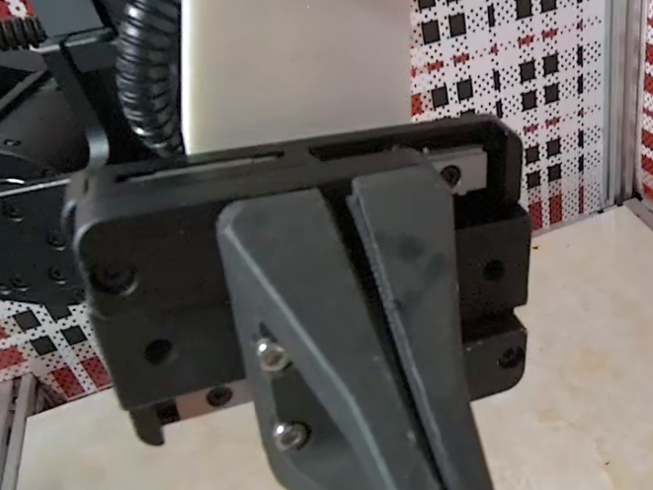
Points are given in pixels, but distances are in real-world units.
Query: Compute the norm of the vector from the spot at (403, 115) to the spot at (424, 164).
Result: About 0.7in, straight-line.
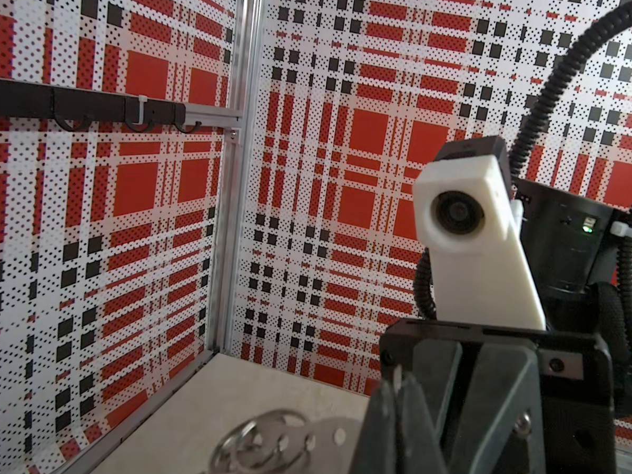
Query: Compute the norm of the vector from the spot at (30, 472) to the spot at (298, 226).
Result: About 18.8in, straight-line.
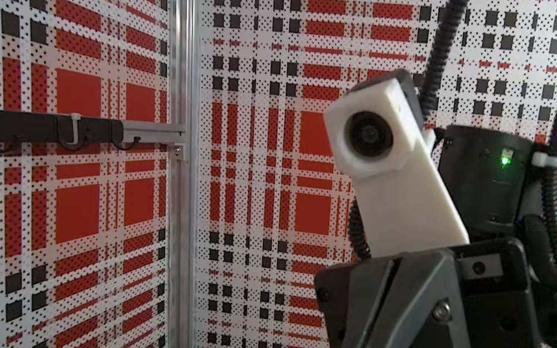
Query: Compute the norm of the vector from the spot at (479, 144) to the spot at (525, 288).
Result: About 3.7in, straight-line.
